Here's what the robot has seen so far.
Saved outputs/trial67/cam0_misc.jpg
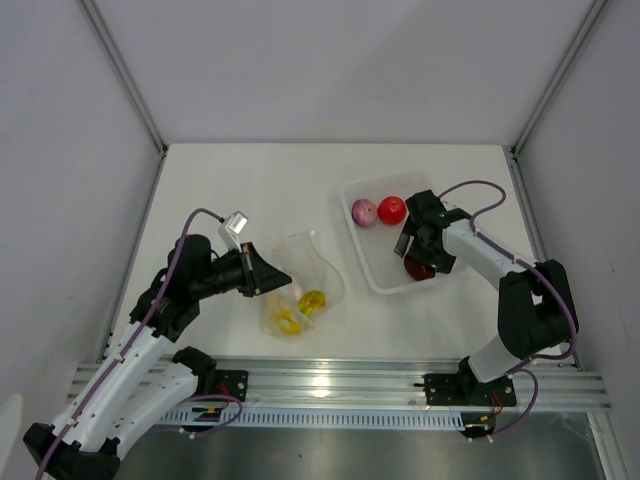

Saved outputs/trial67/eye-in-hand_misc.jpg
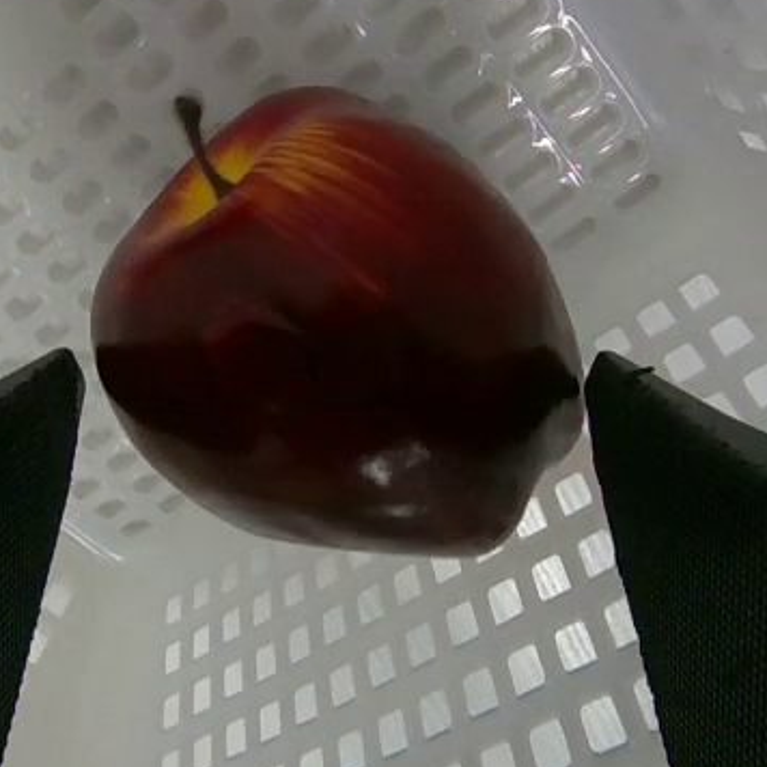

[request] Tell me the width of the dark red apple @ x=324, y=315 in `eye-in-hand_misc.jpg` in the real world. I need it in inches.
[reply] 3.3 inches
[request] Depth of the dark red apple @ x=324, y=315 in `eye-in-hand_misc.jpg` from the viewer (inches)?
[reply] 4.7 inches
